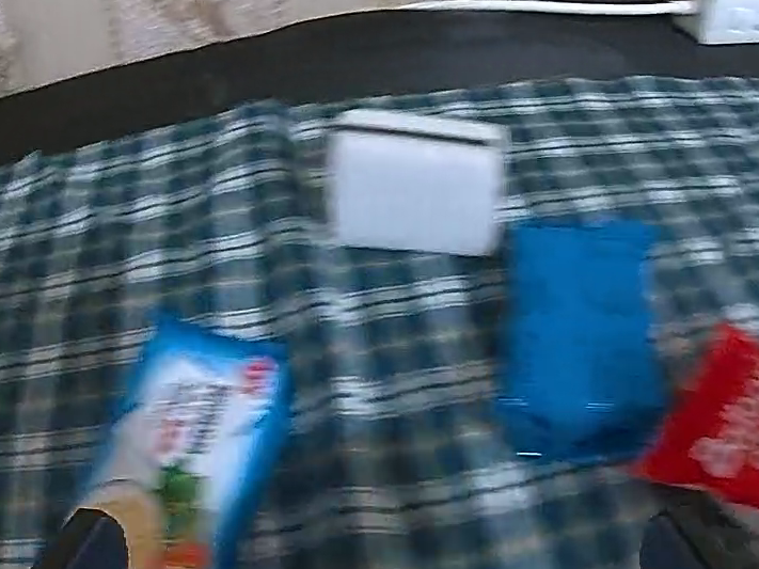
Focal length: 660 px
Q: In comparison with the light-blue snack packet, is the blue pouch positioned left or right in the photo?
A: Right
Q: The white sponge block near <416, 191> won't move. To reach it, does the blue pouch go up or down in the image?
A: Up
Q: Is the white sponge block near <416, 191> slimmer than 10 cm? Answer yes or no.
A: Yes
